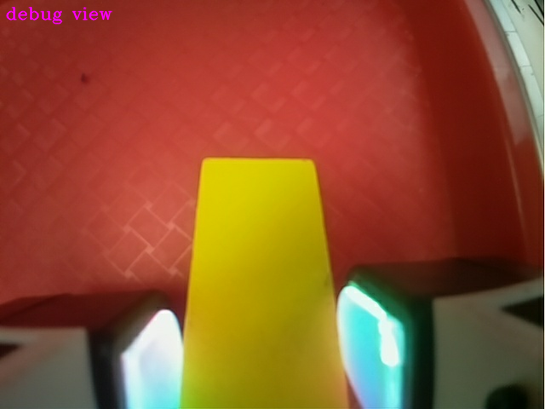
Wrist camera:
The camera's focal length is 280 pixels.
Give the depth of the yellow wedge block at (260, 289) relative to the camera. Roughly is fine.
6 cm
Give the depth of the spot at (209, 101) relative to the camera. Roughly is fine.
8 cm
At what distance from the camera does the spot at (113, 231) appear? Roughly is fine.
8 cm
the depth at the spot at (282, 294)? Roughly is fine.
6 cm
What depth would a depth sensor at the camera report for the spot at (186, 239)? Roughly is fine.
8 cm
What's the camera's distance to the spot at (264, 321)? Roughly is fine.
6 cm
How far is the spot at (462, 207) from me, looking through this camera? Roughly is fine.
8 cm
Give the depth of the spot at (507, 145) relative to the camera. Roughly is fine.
7 cm
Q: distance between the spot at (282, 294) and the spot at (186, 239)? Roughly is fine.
3 cm
